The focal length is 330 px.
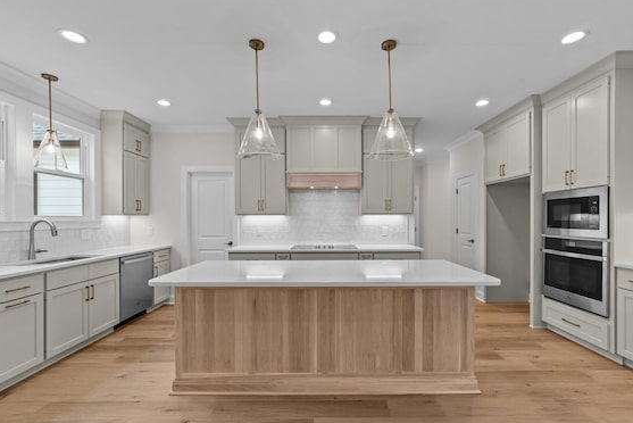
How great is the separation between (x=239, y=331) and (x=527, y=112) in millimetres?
3959

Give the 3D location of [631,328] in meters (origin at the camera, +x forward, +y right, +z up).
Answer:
(2.60, 2.60, -0.96)

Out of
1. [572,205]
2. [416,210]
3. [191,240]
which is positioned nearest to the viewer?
[572,205]

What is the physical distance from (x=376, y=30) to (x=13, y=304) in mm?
3382

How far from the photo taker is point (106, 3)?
2185 millimetres

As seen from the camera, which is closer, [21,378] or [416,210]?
[21,378]

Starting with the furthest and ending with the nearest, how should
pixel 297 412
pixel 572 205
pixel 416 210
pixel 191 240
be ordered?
pixel 416 210 > pixel 191 240 > pixel 572 205 > pixel 297 412

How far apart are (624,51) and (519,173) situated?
152 cm

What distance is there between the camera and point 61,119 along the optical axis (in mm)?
3844

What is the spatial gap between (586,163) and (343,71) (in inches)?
96.8

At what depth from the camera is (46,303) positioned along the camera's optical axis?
281 cm

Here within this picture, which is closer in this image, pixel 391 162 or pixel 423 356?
pixel 423 356

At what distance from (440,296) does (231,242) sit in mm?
3461

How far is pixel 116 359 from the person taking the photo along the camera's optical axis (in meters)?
2.99

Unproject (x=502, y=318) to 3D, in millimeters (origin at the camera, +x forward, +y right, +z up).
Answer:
(4061, 2373, -1369)

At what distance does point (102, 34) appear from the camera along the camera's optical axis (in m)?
2.54

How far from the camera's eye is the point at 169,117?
461 centimetres

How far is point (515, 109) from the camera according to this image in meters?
4.06

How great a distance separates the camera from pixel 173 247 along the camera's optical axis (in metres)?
4.94

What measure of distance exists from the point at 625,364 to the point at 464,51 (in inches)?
118

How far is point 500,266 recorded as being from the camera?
4790 mm

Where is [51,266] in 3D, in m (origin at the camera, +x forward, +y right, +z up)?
(2.85, -2.26, -0.48)
